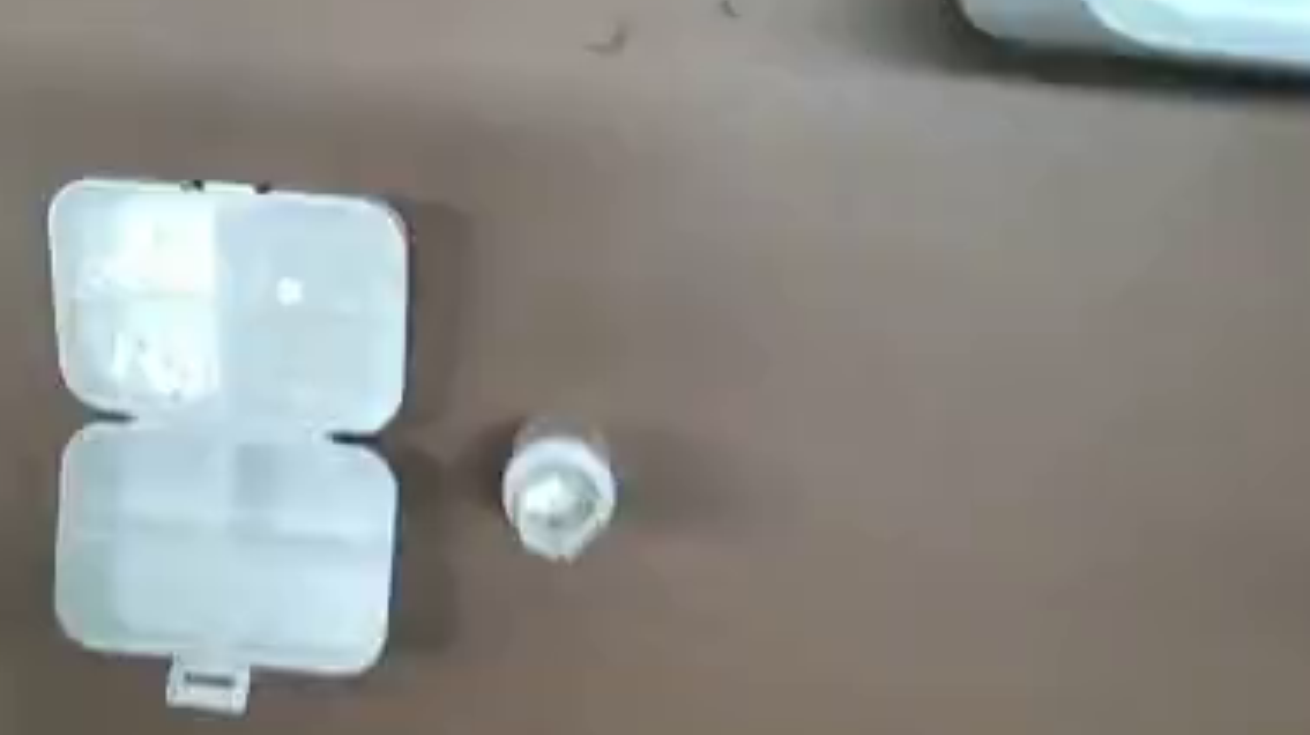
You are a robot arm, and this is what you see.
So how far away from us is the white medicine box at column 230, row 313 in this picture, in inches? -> About 16.3 in.
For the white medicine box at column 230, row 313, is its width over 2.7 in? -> Yes.
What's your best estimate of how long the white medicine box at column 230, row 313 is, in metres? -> About 0.165 m.
